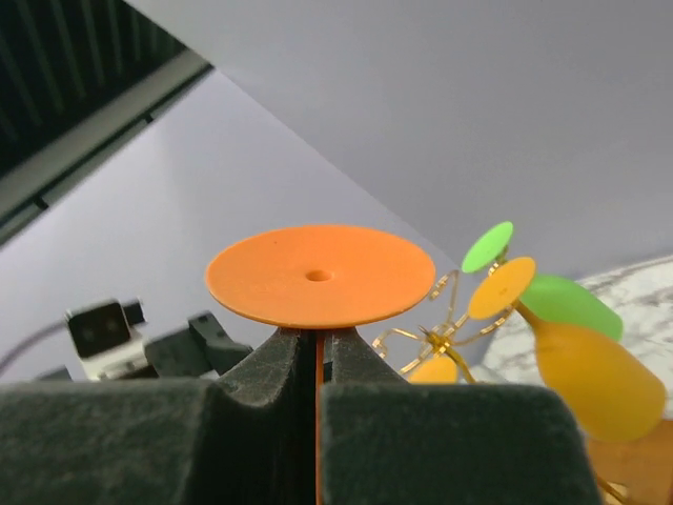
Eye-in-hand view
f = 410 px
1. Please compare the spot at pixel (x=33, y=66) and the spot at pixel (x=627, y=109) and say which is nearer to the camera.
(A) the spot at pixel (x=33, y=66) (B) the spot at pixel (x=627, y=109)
B
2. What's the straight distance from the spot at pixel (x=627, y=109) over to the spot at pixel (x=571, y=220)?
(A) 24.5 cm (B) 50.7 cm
A
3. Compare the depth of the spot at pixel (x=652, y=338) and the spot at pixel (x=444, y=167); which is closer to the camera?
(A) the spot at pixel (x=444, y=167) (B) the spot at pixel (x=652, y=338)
B
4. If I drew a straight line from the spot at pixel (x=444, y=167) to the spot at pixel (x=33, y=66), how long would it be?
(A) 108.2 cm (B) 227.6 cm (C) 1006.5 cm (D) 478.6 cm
B
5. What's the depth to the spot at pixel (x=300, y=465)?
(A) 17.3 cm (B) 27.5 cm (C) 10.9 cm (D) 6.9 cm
D
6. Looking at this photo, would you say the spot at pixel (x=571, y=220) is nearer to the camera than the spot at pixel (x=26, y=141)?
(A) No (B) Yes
B
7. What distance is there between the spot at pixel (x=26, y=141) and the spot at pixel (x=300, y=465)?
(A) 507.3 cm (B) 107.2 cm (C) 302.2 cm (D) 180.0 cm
C
